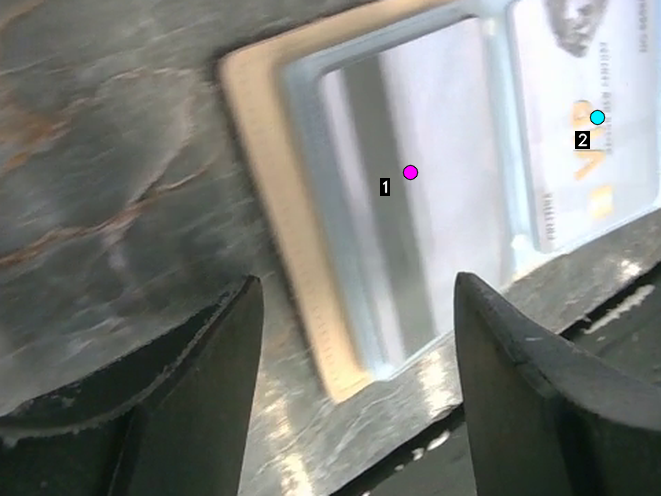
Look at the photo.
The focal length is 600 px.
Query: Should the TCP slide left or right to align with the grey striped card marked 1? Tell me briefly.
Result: My answer: right.
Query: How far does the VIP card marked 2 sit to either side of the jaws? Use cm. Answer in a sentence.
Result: It comes to 7.9 centimeters right.
